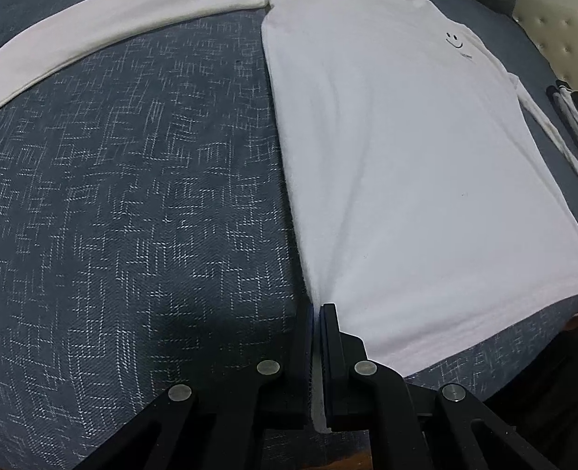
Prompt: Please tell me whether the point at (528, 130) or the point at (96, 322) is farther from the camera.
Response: The farther one is the point at (528, 130).

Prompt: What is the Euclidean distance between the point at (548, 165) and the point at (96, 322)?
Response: Around 62.9 centimetres.

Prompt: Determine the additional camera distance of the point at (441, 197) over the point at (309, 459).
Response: Roughly 7.4 centimetres.

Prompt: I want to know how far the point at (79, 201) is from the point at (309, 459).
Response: 19.6 centimetres or so.

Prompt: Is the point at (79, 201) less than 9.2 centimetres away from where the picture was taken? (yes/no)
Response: No.

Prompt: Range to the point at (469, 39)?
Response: Around 37.9 centimetres.

